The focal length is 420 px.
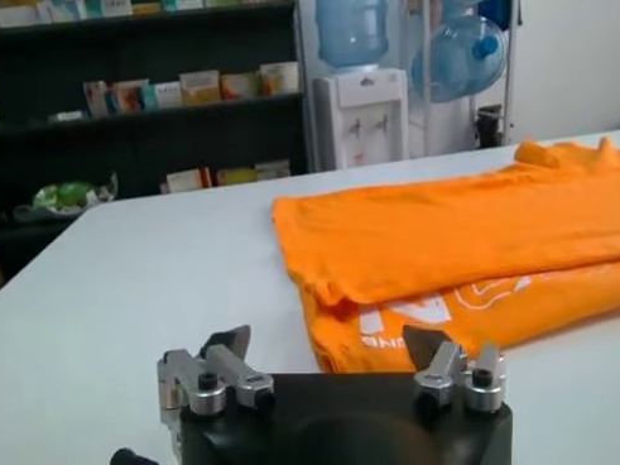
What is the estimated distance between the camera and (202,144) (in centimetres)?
179.6

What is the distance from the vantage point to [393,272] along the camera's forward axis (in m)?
0.320

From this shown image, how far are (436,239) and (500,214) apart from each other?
9.0cm

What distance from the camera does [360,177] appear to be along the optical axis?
58.4 centimetres

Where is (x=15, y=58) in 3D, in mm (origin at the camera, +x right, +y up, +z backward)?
(-1130, 665, -1586)

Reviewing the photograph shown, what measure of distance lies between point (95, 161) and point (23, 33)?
531 millimetres

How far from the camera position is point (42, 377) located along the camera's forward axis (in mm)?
261

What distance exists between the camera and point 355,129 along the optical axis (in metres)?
1.538

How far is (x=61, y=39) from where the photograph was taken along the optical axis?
61.89 inches

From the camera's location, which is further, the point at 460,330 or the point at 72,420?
the point at 460,330

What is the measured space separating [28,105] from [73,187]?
1.330 feet

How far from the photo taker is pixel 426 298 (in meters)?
0.298

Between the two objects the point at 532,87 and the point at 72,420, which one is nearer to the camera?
the point at 72,420

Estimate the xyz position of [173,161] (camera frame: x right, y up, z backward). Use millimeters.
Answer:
(-592, 309, -1804)

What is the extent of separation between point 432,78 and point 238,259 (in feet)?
4.733

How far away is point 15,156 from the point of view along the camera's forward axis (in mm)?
1707

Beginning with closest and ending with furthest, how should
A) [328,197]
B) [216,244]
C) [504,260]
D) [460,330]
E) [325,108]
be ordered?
[460,330] < [504,260] < [216,244] < [328,197] < [325,108]

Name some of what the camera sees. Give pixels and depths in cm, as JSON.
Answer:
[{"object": "shirt", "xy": [510, 239], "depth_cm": 35.3}]
